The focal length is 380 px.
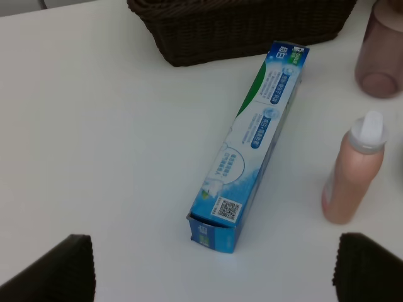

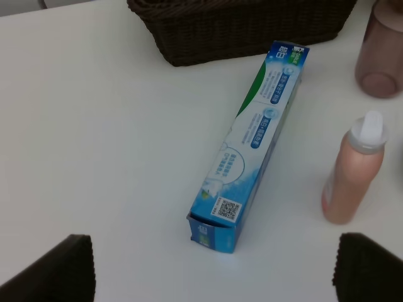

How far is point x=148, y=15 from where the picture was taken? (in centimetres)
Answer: 41.5 cm.
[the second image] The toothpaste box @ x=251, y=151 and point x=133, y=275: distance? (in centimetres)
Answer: 15.4 cm.
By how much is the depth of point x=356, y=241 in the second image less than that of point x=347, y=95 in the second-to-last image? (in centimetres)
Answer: 34.7 cm.
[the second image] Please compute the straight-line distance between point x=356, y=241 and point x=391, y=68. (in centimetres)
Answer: 36.0 cm.
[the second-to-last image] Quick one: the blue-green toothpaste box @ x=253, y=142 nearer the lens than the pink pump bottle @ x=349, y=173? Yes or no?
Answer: No.
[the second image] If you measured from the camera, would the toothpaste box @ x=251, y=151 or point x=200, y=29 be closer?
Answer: The toothpaste box @ x=251, y=151.
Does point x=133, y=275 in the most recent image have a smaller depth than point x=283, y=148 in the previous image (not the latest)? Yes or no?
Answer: Yes.
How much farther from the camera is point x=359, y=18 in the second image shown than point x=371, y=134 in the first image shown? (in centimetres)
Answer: 25.4 cm.
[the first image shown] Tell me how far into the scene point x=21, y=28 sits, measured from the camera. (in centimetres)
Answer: 55.9 cm.
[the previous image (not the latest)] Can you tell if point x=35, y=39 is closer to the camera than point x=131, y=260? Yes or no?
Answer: No.
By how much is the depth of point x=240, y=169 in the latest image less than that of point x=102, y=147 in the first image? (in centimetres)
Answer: 9.4 cm.
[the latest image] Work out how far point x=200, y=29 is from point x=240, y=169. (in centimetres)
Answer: 19.7 cm.
